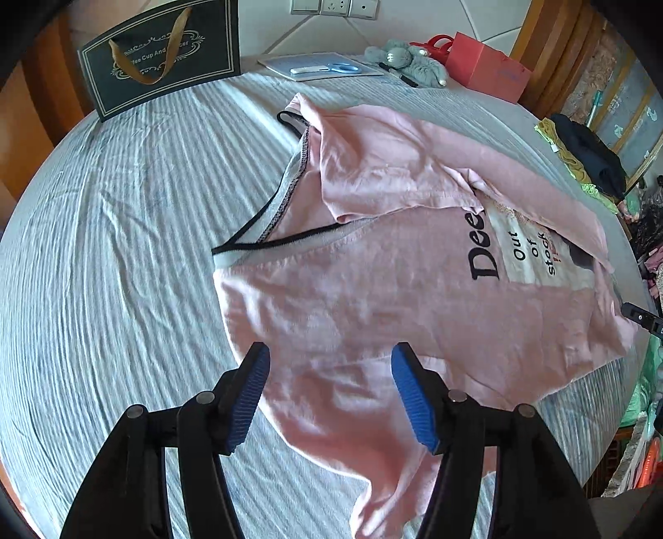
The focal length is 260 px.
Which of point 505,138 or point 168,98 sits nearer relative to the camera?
point 168,98

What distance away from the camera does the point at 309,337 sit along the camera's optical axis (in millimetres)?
150

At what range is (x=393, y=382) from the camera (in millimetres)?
144

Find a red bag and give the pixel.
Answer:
(485,66)

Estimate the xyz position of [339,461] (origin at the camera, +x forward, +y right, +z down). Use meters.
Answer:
(0.107, 0.006, 0.091)

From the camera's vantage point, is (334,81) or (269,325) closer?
(269,325)

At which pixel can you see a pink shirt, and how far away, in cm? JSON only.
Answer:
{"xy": [373, 290], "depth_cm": 16.8}

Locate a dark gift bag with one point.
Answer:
(162, 54)

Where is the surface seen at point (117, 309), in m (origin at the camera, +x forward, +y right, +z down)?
(0.141, -0.156, 0.020)

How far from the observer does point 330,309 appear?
0.160 meters

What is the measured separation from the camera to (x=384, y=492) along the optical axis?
0.317ft

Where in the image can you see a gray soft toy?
(408, 60)

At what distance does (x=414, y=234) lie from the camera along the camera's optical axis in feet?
0.621

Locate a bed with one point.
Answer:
[104, 249]

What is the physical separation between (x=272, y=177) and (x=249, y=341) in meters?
0.141

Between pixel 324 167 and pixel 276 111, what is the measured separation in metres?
0.142

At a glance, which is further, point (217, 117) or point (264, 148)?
point (217, 117)

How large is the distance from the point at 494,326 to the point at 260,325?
170 mm

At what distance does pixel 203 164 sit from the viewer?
8.14 inches

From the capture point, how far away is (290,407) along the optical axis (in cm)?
12.4

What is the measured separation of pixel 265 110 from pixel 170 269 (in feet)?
0.706

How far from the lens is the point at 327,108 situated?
0.268 meters
